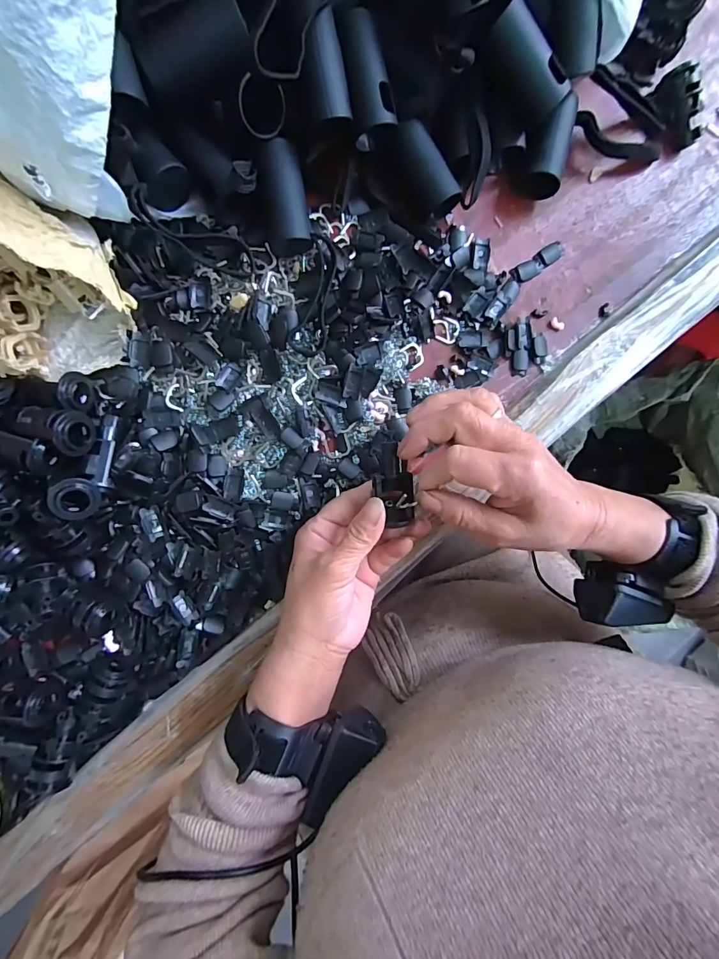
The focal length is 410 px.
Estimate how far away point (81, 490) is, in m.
0.255
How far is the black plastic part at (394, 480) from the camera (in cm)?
26.0
